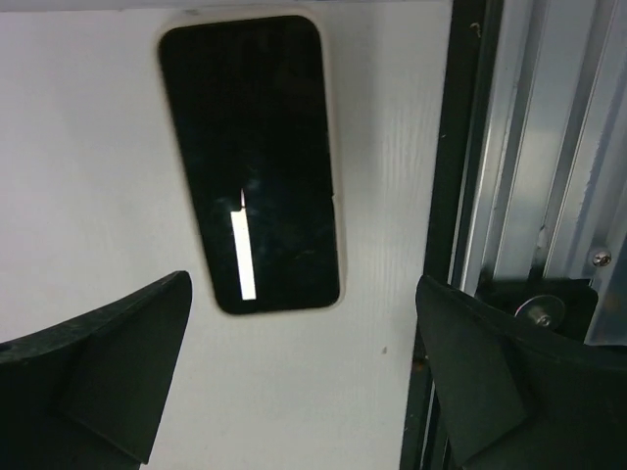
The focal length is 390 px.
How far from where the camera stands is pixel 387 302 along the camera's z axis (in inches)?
9.02

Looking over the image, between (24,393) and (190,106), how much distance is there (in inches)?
5.43

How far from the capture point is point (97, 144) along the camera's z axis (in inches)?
7.39

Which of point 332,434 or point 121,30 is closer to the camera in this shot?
point 121,30

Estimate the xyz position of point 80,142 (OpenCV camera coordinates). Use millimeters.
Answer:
(-113, -45, 187)

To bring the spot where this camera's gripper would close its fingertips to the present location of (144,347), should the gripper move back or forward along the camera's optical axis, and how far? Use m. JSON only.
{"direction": "back", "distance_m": 0.043}

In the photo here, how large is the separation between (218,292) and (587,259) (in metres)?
0.21

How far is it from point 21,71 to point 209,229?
110 millimetres

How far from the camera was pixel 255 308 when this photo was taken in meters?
0.22

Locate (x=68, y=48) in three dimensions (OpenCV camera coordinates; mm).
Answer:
(-109, -83, 170)

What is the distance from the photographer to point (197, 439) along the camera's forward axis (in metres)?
0.28

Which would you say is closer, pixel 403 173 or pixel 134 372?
pixel 134 372

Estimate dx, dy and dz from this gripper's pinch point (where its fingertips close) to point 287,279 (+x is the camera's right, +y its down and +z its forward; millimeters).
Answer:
(-10, 6, 60)

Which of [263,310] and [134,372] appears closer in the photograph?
[134,372]

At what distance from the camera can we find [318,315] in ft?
0.76

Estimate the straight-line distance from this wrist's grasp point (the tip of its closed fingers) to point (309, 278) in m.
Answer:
0.06

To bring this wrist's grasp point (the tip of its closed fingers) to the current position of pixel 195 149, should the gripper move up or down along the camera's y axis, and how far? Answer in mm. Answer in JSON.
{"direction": "up", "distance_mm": 58}

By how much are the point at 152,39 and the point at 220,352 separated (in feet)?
0.58

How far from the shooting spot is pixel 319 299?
215 mm

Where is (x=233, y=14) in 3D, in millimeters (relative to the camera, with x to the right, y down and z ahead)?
(-33, -92, 161)

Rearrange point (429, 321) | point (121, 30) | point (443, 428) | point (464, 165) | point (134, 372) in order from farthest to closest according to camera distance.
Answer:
point (443, 428), point (464, 165), point (121, 30), point (429, 321), point (134, 372)

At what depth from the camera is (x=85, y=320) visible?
9.3cm

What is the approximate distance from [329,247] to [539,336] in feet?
0.41

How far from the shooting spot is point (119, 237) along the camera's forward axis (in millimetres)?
208

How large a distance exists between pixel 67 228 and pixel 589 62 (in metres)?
0.27

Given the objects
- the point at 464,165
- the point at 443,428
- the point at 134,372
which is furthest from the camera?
the point at 443,428

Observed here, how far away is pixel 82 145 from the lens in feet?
0.62
